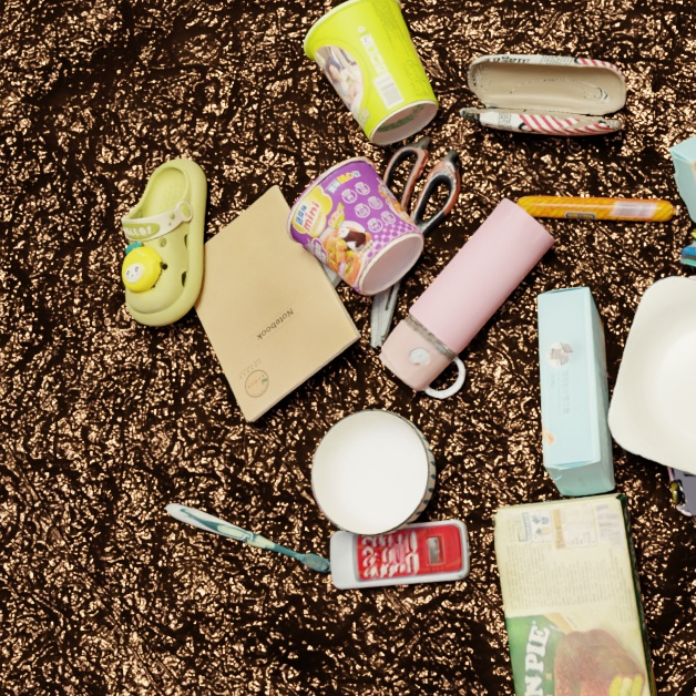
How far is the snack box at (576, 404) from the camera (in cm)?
90.9
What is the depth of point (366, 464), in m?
0.93
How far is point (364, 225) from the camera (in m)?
0.94
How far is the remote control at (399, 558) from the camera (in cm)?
96.4
